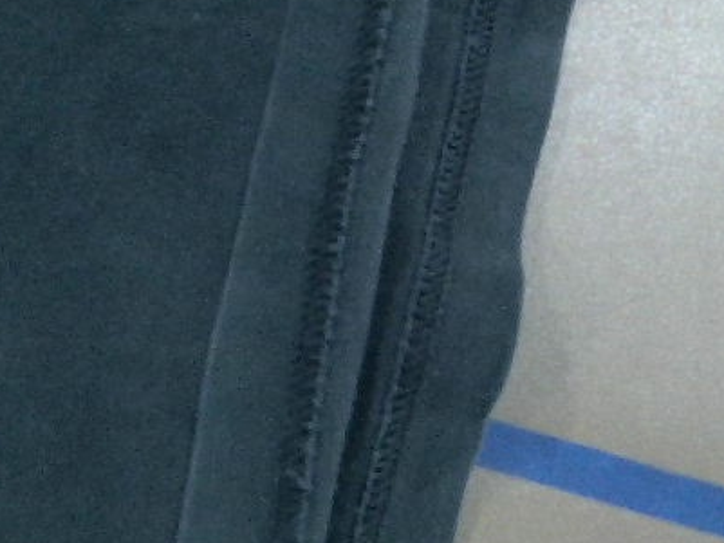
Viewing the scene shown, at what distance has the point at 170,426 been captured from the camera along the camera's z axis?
0.506ft

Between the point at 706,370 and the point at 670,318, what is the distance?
1.3 cm

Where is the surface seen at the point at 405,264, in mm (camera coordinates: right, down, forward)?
(8, -1, 157)

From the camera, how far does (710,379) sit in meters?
0.167

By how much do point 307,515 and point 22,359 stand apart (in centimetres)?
6.0

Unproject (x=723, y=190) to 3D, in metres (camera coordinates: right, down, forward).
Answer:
(0.075, -0.017, 0.172)

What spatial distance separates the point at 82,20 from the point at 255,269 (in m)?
0.058

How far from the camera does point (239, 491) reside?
150 mm

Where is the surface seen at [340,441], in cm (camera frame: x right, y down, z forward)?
(-0.4, 3.1, 15.1)

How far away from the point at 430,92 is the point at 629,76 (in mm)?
44

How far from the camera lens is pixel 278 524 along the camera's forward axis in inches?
5.84

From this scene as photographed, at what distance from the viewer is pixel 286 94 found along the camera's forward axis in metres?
0.163

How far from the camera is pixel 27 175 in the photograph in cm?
16.1

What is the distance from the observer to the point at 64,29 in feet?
0.537

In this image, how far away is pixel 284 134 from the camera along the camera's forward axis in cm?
16.1

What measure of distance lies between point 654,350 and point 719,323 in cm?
1.5

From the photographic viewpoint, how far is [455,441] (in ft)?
0.507

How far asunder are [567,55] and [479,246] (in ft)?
0.151
